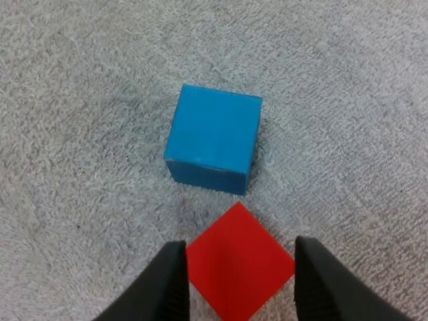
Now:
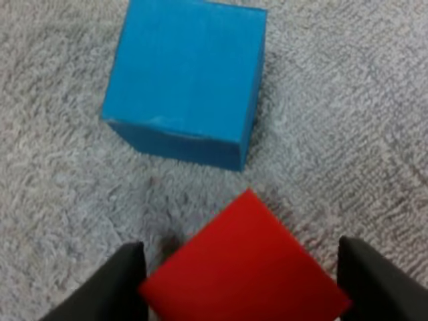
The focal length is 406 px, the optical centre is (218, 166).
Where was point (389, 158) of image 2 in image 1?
[341, 188]
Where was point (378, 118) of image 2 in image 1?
[333, 162]
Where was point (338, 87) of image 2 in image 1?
[307, 142]
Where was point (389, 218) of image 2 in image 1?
[341, 227]
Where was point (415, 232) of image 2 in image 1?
[358, 237]
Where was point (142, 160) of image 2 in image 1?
[178, 187]
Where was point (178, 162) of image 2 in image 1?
[201, 188]
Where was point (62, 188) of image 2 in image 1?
[124, 205]
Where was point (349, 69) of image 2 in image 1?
[314, 131]
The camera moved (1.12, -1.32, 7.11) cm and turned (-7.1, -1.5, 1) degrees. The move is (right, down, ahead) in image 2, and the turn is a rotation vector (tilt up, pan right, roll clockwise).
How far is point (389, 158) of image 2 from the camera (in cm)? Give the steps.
In image 1: (341, 188)
Lens distortion: small
Without the rotation = (341, 188) rotated by (7.1, 1.5, -1) degrees = (353, 135)
Disparity in x = 353 - 389 = -36 px
Pixels from centre = 353 - 218 = 135 px
Depth = (focal length * move right - pixels from centre * move ahead) / disparity = (406 * 1.12 - 135 * 7.11) / (-36) = (454.72 - 959.85) / (-36) = -505.13 / (-36) = 14.0 cm
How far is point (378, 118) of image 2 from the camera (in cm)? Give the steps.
In image 1: (333, 162)
Lens distortion: small
Without the rotation = (333, 162) rotated by (7.1, 1.5, -1) degrees = (345, 109)
Disparity in x = 345 - 378 = -33 px
Pixels from centre = 345 - 218 = 127 px
Depth = (focal length * move right - pixels from centre * move ahead) / disparity = (406 * 1.12 - 127 * 7.11) / (-33) = (454.72 - 902.97) / (-33) = -448.25 / (-33) = 13.6 cm
